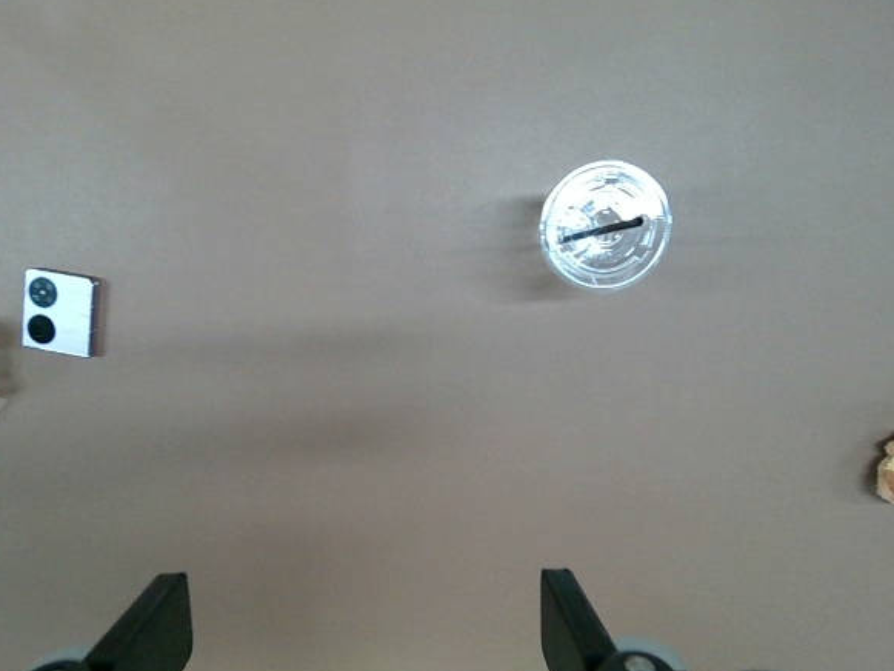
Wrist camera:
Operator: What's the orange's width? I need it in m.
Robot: Not in frame.
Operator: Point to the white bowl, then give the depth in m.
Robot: Not in frame.
